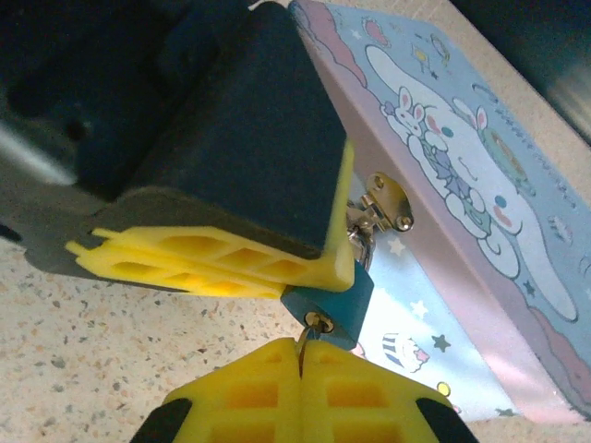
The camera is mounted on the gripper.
As seen in the photo, which lies farther from the camera: the padlock seen at (332,297) or the hasp seen at (388,198)?
The hasp
As seen in the photo, which lies farther from the camera: the spot at pixel (337,117) or the spot at pixel (538,15)?
The spot at pixel (538,15)
As seen in the photo, which lies farther from the camera: the spot at pixel (42,82) or the spot at pixel (548,281)?
The spot at pixel (548,281)
As seen in the photo, which lies farther from the camera: the spot at pixel (540,125) or the key seen at (303,338)?
The spot at pixel (540,125)
Please report the distance between the lens and the spot at pixel (316,77). Measure in centimetres.
8.2 cm
Distance of the spot at pixel (307,247) from the lens in centimetres?
6.6 cm
